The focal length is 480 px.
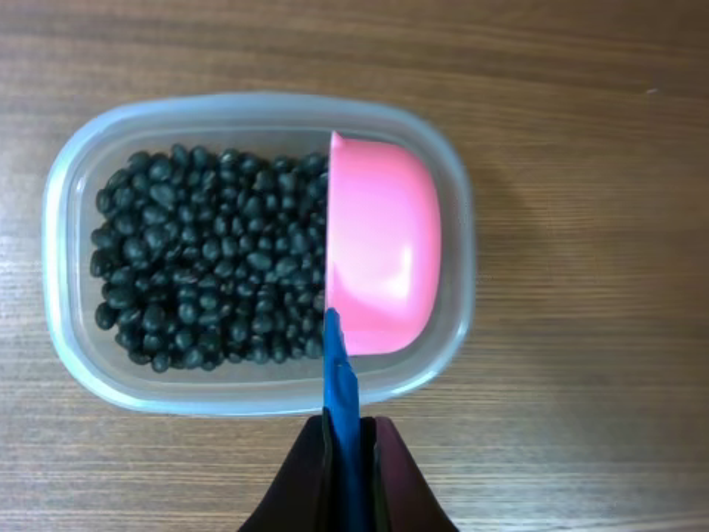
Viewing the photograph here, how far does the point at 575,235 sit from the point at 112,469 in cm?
28.1

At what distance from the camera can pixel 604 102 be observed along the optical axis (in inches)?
10.97

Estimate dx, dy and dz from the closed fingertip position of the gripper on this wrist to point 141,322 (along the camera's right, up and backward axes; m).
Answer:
(-0.084, 0.012, -0.095)

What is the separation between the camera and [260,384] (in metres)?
0.19

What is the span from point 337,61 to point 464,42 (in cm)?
7.3

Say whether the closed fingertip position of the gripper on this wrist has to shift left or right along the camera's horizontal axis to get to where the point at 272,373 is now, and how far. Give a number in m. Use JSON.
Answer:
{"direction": "left", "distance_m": 0.035}

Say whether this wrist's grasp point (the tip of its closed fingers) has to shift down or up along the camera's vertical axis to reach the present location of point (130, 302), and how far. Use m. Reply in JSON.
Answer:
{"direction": "up", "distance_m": 0.020}

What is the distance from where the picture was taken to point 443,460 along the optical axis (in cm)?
26.5

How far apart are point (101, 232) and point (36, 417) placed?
119 millimetres

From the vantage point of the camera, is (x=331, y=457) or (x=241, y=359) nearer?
(x=331, y=457)

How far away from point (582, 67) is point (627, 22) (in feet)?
0.13

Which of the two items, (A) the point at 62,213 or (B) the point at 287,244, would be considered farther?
(B) the point at 287,244

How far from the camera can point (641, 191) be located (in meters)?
0.28

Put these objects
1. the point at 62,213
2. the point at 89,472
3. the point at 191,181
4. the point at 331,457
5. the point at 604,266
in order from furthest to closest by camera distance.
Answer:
the point at 604,266
the point at 89,472
the point at 191,181
the point at 62,213
the point at 331,457

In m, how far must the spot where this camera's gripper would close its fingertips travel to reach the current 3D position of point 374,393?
0.09

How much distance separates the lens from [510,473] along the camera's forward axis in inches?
10.63

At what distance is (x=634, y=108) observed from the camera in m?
0.28

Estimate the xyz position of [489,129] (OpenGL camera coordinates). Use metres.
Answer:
(0.076, 0.077, -0.269)

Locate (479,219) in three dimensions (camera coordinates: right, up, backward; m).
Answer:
(0.070, 0.026, -0.268)

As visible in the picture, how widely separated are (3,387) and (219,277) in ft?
0.43

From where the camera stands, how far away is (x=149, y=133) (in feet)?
0.60

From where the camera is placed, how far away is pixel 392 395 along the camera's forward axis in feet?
0.61

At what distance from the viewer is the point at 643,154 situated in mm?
282

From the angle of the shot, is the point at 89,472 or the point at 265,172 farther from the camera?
the point at 89,472

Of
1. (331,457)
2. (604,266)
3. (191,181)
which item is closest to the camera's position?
(331,457)

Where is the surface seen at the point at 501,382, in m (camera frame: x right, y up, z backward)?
(0.083, -0.065, -0.270)

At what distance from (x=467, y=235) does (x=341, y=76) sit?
0.12 metres
